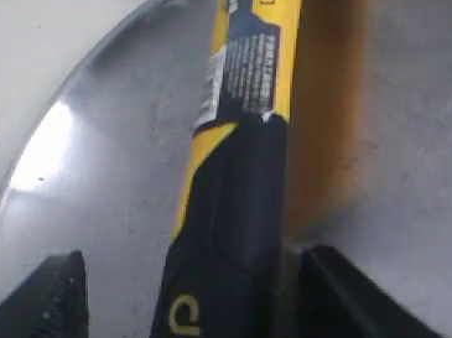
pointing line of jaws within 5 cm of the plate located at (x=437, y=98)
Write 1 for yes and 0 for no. 0
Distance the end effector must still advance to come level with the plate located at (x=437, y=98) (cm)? The plate located at (x=437, y=98): 4.7 cm.
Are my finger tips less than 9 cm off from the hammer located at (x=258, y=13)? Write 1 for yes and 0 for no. 1
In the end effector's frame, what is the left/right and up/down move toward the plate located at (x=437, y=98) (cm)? Move 6.3 cm to the right and 2.5 cm up.
